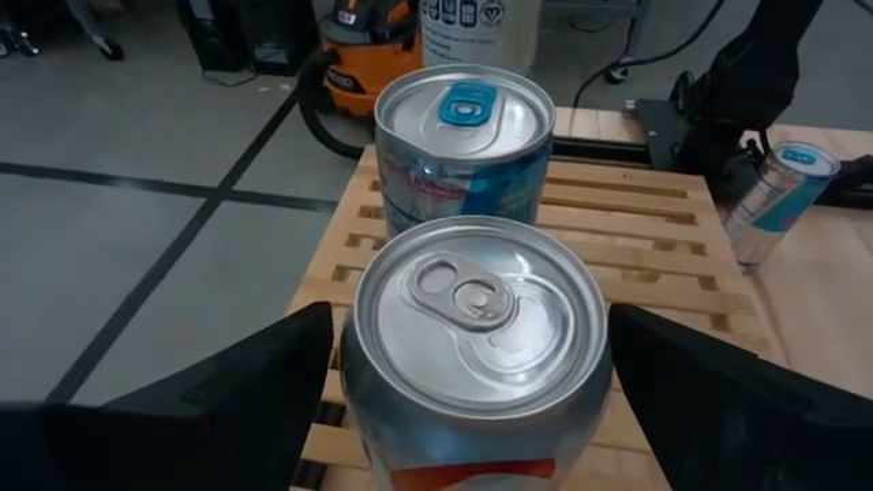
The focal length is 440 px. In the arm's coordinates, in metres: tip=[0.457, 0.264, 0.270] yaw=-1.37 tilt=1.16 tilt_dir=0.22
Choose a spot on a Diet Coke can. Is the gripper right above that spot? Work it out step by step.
Diet Coke can: pixel (478, 307)
Spot straight below the gripper: (480, 326)
Error right in the image ≈ 0.000 m
Error up in the image ≈ -0.007 m, after correcting for the viewing angle (in raw pixels, the point is above the landing spot)
Image right, in the arm's axes = (cos(yaw), sin(yaw)) = (cos(-1.37), sin(-1.37)) = (0.199, -0.980)
Image up, in the arm's axes = (-sin(yaw), cos(yaw)) = (0.980, 0.199)
Move = error right * image right + error up * image up = 0.000 * (0.199, -0.980) + (-0.007) * (0.980, 0.199) = (-0.007, -0.001) m
Target = tip + move = (0.457, 0.264) + (-0.007, -0.001) = (0.450, 0.263) m
Distance to move = sqrt((-0.007)^2 + (-0.001)^2) = 0.007 m
Lined up (within 0.02 m)? 0.007 < 0.02, so yes
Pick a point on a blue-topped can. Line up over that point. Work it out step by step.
Blue-topped can: pixel (463, 116)
Spot straight below the gripper: (480, 326)
Error right in the image ≈ -0.001 m
Error up in the image ≈ 0.048 m
Image right, in the arm's axes = (cos(yaw), sin(yaw)) = (cos(-1.37), sin(-1.37)) = (0.199, -0.980)
Image up, in the arm's axes = (-sin(yaw), cos(yaw)) = (0.980, 0.199)
Move = error right * image right + error up * image up = -0.001 * (0.199, -0.980) + 0.048 * (0.980, 0.199) = (0.047, 0.011) m
Target = tip + move = (0.457, 0.264) + (0.047, 0.011) = (0.504, 0.275) m
Distance to move = sqrt(0.047^2 + 0.011^2) = 0.048 m
Lined up before moving (within 0.02 m)? 0.048 >= 0.02, so no
